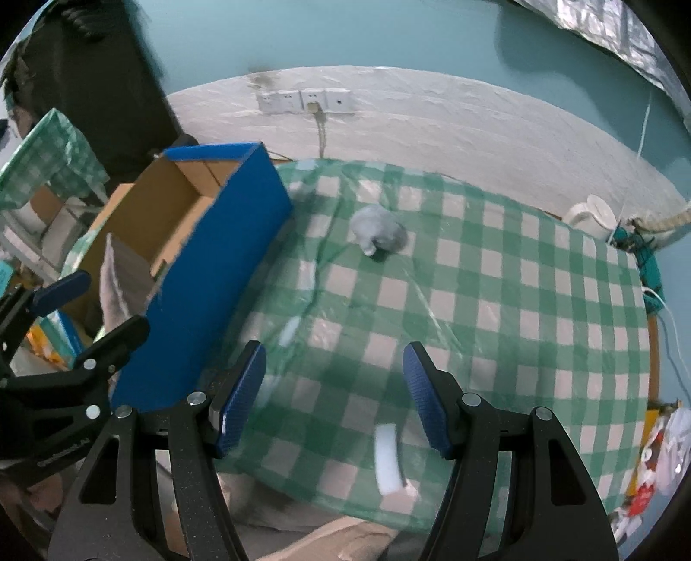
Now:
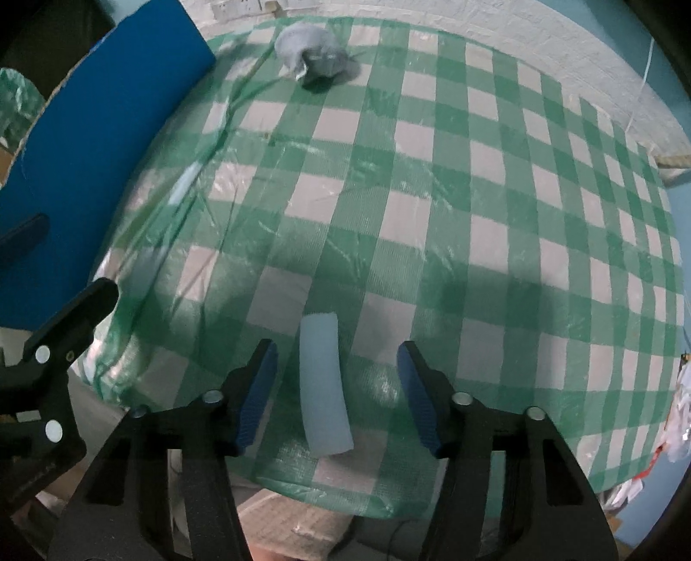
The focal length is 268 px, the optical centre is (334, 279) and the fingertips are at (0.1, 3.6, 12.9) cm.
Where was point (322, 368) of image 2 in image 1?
[386, 448]
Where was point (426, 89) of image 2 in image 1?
[453, 255]
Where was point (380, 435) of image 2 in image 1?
[416, 483]
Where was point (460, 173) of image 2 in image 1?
[469, 327]
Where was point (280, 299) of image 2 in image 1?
[360, 413]
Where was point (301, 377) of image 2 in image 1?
[375, 455]
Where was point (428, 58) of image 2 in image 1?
[456, 223]
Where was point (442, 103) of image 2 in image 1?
[463, 269]
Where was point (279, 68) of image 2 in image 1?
[347, 232]
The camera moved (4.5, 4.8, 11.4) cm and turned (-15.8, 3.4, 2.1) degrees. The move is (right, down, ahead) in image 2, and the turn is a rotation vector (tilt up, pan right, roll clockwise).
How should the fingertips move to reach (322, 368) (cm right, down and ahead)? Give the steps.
Same point in image 1: (386, 448)
Lens distortion: too large to triangulate
Depth ~ 11.9 cm
Right of the camera ~ -0.6 cm
Down from the camera ~ 4.1 cm
From the fingertips = (right, down, depth) - fingertips = (-0.6, 4.1, 11.9) - (0.1, 3.6, 12.9) = (-0.7, 0.5, -1.0) cm
Between the fingers? yes
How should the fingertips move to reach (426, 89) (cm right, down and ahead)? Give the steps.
Same point in image 1: (453, 255)
Lens distortion: too large to triangulate
Depth ~ 17.7 cm
Right of the camera ~ 8.0 cm
Down from the camera ~ -16.4 cm
From the fingertips = (right, down, depth) - fingertips = (8.0, -16.4, 17.7) - (0.1, 3.6, 12.9) = (7.9, -20.0, 4.8) cm
Between the fingers? no
